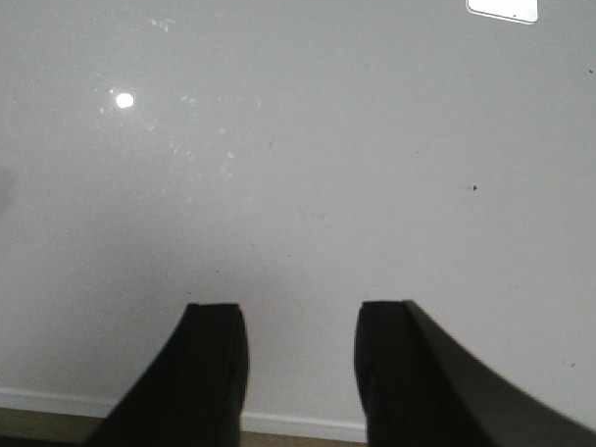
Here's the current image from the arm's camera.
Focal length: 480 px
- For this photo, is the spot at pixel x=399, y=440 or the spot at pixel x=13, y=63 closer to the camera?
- The spot at pixel x=399, y=440.
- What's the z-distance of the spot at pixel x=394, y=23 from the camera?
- 0.390 m.
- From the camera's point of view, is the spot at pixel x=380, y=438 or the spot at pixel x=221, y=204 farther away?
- The spot at pixel x=221, y=204.
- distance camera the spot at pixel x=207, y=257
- 0.305 m.
